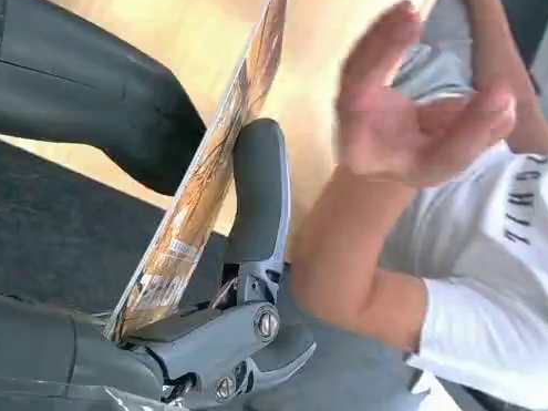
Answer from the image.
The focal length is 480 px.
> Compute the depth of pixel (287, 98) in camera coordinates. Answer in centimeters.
approximately 47.9 centimeters
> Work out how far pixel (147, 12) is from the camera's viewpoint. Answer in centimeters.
approximately 34.6 centimeters
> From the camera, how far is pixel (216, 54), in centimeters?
approximately 40.2 centimeters
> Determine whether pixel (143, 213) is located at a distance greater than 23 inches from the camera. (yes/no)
yes
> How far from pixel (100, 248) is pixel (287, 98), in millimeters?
approximately 959 millimeters
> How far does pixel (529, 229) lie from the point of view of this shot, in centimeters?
approximately 68.7 centimeters
